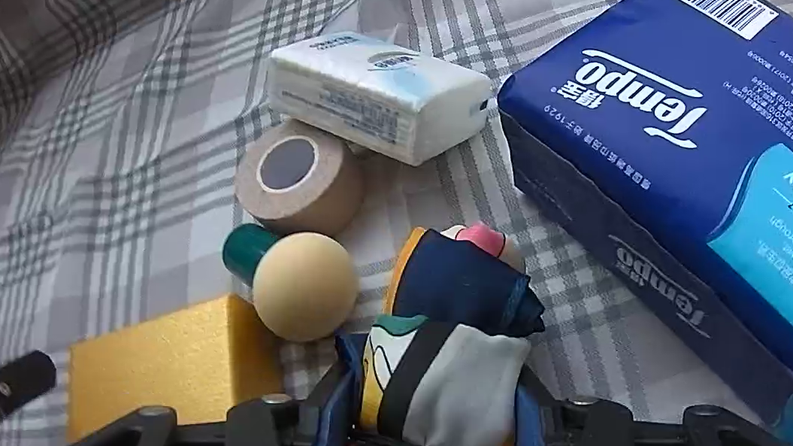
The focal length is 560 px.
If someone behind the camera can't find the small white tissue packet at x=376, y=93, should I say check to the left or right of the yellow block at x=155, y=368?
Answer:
right
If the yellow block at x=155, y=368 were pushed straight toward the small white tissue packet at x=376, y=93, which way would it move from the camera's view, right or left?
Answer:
right
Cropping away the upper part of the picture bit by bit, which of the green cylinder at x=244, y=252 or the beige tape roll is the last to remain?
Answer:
the green cylinder
